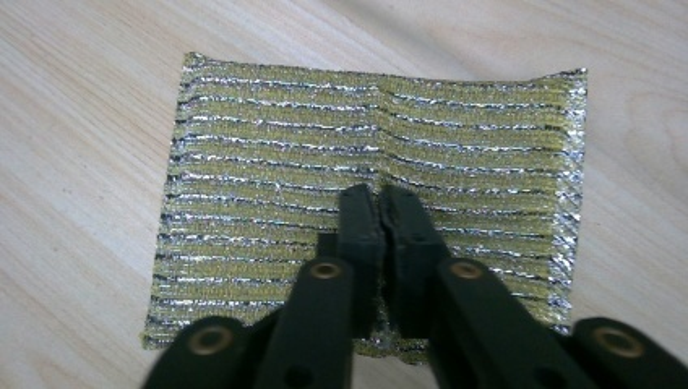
Query: Depth reading at pixel (18, 205)?
Result: About 131 mm
Query: Can you measure pixel (309, 282) to pixel (98, 248)?
Result: About 101 mm
Query: Who's farther from the camera here, pixel (309, 282) or pixel (98, 248)?
Result: Pixel (98, 248)
Query: Pixel (18, 205) is how far from pixel (117, 218)?
Result: About 39 mm
Query: Give the depth of pixel (59, 250) relative to the camera.
Result: About 126 mm
Query: What's the range from the camera to pixel (117, 218)?
Result: About 127 mm
